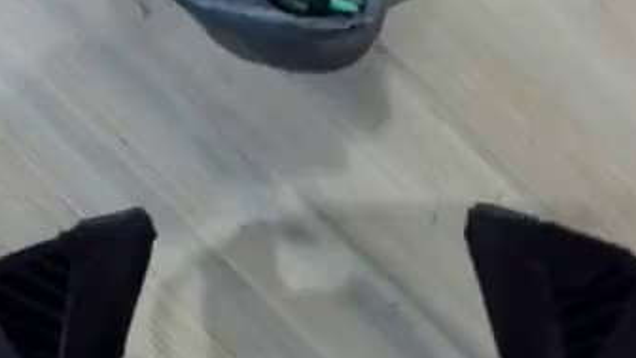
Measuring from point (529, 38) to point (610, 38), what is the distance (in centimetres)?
4.6

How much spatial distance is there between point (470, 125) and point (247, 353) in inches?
7.14

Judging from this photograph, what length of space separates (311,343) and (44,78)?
214mm

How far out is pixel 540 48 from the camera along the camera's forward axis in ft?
1.286

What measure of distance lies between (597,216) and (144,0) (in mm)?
284

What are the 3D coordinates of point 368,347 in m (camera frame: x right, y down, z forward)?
(0.028, 0.096, 0.397)

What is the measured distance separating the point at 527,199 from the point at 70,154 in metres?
0.260

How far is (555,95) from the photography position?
1.288ft

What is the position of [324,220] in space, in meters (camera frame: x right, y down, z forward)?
(0.004, 0.024, 0.394)

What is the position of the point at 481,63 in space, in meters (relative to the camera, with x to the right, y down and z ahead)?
(0.092, -0.065, 0.392)

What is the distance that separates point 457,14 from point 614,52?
0.091 m

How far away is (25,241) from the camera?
394 millimetres

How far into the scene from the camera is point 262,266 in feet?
1.296

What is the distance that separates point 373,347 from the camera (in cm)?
39.7

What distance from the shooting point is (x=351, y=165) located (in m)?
0.394

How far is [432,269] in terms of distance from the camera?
39.5 cm

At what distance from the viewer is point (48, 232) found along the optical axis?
39.3cm

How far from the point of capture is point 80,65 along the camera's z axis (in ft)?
1.283
